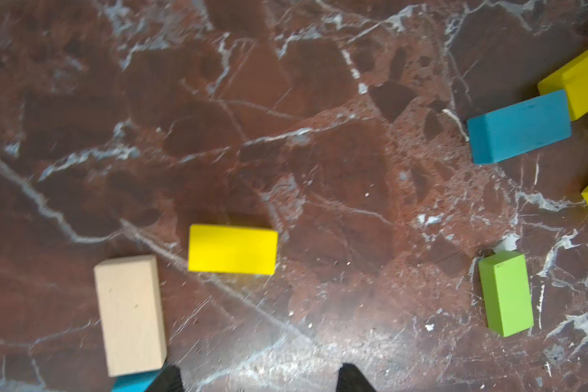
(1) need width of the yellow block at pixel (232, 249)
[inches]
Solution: Approx. 1 in.
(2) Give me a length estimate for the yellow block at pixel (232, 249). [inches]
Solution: Approx. 2 in.
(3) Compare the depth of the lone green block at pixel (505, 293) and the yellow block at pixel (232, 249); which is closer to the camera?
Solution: The yellow block.
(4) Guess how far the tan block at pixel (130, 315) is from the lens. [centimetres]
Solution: Approx. 15 cm.
